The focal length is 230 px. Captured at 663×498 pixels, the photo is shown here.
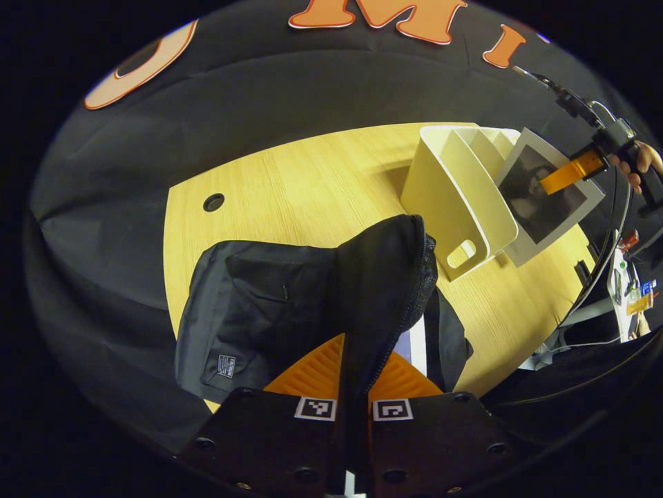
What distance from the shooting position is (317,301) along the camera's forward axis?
0.313 m

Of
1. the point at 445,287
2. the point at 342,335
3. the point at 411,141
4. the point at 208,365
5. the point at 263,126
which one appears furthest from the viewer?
the point at 411,141

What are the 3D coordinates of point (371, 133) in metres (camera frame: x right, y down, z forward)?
(0.107, -0.384, 0.556)

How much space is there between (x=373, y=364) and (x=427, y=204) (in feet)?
1.075

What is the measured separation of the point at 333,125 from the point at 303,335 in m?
0.558

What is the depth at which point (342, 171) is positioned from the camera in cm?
48.2

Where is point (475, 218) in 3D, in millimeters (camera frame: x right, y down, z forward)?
(189, -48, 245)

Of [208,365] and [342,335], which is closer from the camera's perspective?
[342,335]

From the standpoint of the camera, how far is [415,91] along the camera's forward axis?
1.384ft

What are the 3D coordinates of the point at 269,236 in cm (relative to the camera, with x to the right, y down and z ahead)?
(-11.6, -2.7, 40.3)

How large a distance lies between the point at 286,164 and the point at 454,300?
1.627ft

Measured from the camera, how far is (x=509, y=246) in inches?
11.84

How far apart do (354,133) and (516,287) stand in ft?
2.005

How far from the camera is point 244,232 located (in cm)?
40.9

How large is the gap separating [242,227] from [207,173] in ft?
0.832

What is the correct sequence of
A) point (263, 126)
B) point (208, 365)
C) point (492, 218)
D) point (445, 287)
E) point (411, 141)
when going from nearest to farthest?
1. point (208, 365)
2. point (492, 218)
3. point (445, 287)
4. point (263, 126)
5. point (411, 141)

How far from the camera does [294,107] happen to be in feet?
1.321

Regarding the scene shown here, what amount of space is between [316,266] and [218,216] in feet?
0.872

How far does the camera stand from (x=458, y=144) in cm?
29.9

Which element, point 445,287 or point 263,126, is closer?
point 445,287

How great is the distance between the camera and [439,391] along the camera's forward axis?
70mm

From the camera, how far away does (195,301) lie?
27.1 cm

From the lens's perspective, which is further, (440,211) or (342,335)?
(440,211)
